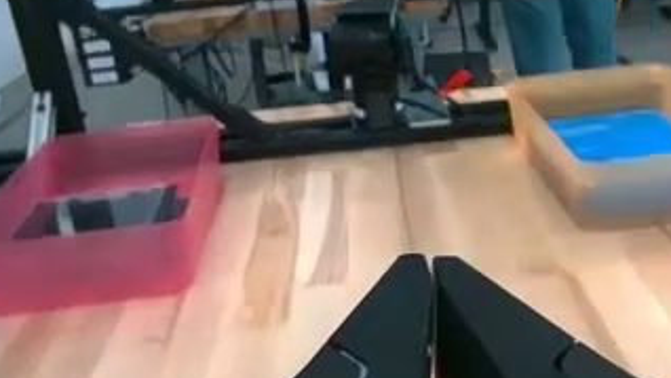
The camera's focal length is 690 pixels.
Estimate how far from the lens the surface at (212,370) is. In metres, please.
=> 0.471 metres.
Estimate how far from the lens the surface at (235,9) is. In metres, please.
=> 1.755 metres.
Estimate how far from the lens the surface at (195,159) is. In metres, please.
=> 0.775 metres.
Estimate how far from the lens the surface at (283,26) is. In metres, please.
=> 1.733 metres.
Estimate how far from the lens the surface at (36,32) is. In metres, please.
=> 0.749 metres.
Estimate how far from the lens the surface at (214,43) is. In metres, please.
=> 1.798 metres.
